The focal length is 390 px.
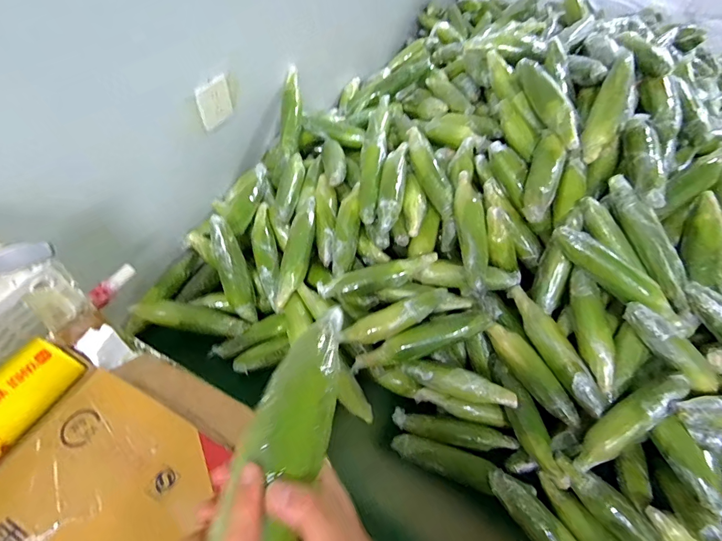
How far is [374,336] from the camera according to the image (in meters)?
0.744

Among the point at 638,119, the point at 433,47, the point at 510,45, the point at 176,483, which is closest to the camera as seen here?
the point at 176,483

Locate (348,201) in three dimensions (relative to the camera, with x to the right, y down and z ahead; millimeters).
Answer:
(-29, -157, 881)

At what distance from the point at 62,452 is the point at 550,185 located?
0.842 m

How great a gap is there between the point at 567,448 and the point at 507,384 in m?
0.142

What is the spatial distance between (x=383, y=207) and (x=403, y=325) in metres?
0.245

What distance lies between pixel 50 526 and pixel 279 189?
28.79 inches

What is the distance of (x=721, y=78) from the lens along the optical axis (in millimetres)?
1521

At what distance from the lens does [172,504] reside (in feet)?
1.414

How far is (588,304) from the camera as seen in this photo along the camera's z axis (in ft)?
2.268

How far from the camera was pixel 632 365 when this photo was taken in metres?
0.679

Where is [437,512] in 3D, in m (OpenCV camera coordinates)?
(0.143, 0.450, 0.723)

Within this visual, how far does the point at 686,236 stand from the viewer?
0.732 metres

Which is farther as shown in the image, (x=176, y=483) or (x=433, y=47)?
(x=433, y=47)

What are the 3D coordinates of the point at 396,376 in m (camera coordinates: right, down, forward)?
(0.074, 0.217, 0.797)

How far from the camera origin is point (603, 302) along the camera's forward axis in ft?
2.303

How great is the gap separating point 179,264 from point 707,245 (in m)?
1.108

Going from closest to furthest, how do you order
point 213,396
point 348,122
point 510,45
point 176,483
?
point 176,483 < point 213,396 < point 510,45 < point 348,122

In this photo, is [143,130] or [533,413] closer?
[533,413]

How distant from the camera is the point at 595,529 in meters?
0.654

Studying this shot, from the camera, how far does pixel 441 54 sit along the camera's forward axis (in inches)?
50.97

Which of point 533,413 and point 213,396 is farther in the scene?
point 533,413

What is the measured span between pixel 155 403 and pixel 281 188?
1.962ft
